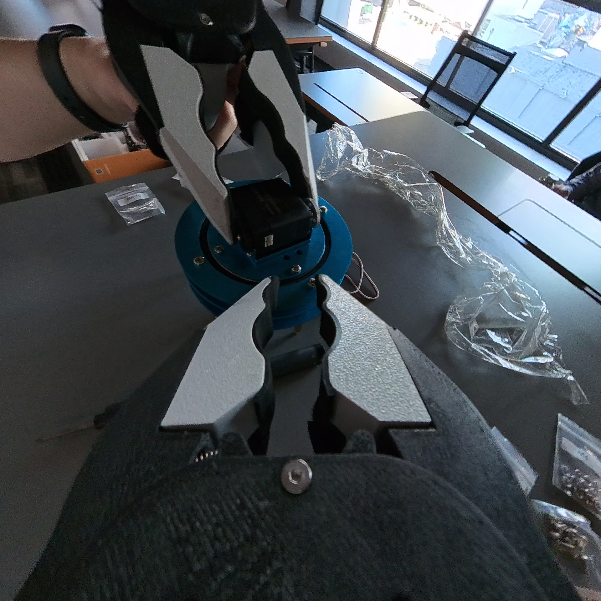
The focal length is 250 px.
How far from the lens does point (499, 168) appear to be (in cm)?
42.7

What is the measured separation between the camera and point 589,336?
266mm

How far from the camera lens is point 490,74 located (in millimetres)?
1748

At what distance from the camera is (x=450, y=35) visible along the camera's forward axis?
2.664m

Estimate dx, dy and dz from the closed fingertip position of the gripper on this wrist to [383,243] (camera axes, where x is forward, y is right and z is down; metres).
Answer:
(0.142, 0.099, -0.053)

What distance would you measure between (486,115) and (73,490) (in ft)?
12.678

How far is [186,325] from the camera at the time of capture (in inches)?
8.33

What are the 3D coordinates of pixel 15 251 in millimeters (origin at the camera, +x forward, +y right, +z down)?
(224, -253, -44)

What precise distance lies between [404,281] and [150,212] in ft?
0.921

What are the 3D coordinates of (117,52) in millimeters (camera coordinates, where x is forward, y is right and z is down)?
(121, -88, -119)

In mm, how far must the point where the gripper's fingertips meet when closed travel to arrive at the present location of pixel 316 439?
117

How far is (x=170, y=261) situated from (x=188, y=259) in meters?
0.103

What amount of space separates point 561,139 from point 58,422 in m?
3.766

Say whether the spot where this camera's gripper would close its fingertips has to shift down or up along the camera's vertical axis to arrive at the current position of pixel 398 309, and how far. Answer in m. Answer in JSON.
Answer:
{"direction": "down", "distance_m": 0.022}

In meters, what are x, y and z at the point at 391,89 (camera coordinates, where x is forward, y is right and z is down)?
(1.877, 0.675, -1.567)

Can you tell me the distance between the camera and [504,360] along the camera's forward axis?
0.234 meters

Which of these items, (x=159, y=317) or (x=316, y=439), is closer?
(x=316, y=439)

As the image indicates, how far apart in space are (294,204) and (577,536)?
28.5cm

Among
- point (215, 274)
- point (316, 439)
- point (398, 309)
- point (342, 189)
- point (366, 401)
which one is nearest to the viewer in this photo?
point (366, 401)

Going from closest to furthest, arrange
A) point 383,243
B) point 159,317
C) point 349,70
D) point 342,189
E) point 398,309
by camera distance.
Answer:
point 159,317
point 398,309
point 383,243
point 342,189
point 349,70

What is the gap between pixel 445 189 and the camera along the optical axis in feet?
1.225

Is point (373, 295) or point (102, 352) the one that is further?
point (373, 295)

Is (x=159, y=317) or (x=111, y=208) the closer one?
(x=159, y=317)

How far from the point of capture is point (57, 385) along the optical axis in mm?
176

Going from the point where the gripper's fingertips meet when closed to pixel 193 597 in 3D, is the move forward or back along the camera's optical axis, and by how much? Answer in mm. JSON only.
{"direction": "back", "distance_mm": 116}

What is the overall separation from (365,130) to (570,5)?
3.304m

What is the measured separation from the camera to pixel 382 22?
3.102 m
